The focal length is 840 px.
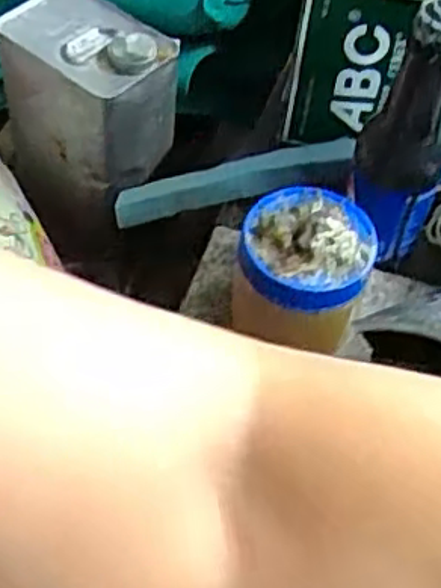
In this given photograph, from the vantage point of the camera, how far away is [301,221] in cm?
45.9

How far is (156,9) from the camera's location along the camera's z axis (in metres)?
0.94

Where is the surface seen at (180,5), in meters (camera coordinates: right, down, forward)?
(-0.045, -0.323, 0.933)

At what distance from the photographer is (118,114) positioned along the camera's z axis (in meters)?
0.76

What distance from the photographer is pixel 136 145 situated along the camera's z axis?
0.81 metres

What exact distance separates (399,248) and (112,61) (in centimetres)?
35.0

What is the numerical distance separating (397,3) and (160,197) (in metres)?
0.21

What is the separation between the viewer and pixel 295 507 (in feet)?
0.69

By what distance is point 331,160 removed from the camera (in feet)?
1.95

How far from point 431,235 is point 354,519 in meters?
0.40

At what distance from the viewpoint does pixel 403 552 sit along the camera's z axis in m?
0.21

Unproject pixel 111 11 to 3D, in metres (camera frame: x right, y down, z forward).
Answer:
(-0.107, -0.276, 0.813)

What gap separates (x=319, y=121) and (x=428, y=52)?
0.544 feet

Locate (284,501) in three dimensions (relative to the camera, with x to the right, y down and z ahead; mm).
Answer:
(16, 51, 209)

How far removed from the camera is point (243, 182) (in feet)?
2.00

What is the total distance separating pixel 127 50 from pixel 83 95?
0.06 metres

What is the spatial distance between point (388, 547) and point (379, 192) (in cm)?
34.1

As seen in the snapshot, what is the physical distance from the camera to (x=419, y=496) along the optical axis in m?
0.21
